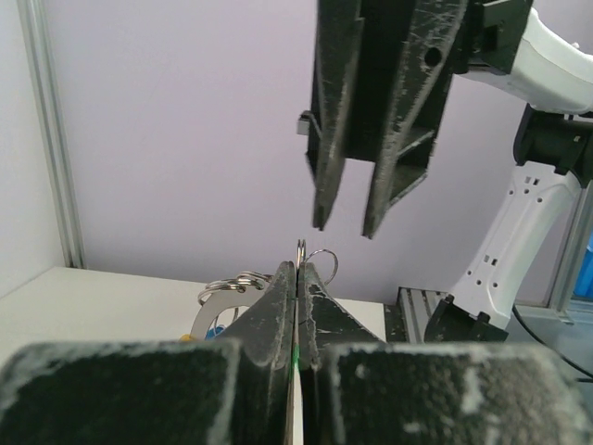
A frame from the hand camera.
Is the point at (271, 45) out past 70 inches from the camera? Answer yes or no.

no

What's the 3D distance the point at (301, 151) to the point at (255, 221)? Tell me briefly.

Roughly 6.8 inches in a straight line.

Which is closer to the camera if you compare the point at (525, 235) and the point at (444, 358)? Answer in a sentence.

The point at (444, 358) is nearer the lens.

I'd like to know the distance between the point at (82, 274) and the point at (271, 45). Answer in a sentence.

It comes to 23.4 inches.

